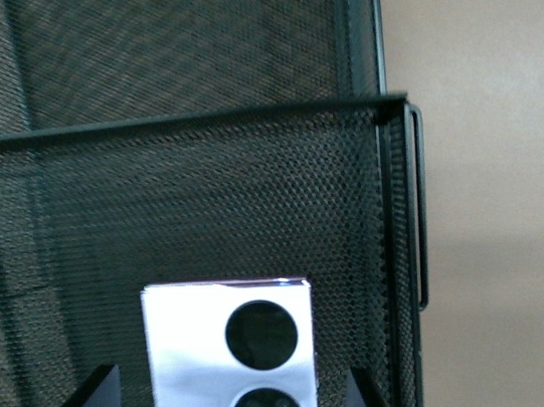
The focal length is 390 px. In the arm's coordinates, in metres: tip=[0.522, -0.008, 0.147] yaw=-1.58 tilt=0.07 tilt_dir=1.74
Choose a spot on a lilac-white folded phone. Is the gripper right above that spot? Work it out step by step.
Lilac-white folded phone: at (230, 379)
Spot straight below the gripper: (238, 368)
Gap right in the image ≈ -0.004 m
Gap up in the image ≈ -0.006 m
Image right, in the arm's axes = (cos(yaw), sin(yaw)) = (cos(-1.58), sin(-1.58)) = (-0.009, -1.000)
Image up, in the arm's axes = (-sin(yaw), cos(yaw)) = (1.000, -0.009)
Move = gap right × image right + gap up × image up = -0.004 × (-0.009, -1.000) + (-0.006) × (1.000, -0.009) = (-0.006, 0.004) m
Target = tip + move = (0.522, -0.008) + (-0.006, 0.004) = (0.516, -0.004) m
Distance to move = √((-0.006)² + 0.004²) = 0.007 m
Lined up (within 0.02 m)? 0.007 < 0.02, so yes
